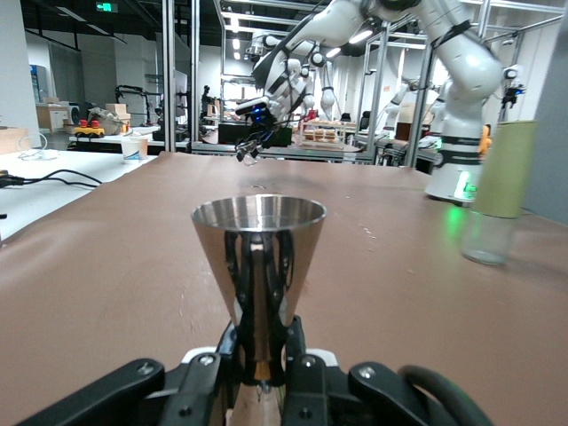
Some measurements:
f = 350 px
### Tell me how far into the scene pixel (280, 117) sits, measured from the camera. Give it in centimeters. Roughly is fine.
106 centimeters

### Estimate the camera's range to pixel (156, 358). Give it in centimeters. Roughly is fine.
31 centimeters

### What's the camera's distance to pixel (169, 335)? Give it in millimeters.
341 millimeters

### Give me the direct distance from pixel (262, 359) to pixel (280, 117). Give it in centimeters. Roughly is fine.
100 centimeters

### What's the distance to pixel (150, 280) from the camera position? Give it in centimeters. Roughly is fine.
44 centimeters

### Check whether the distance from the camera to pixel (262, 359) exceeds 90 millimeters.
yes

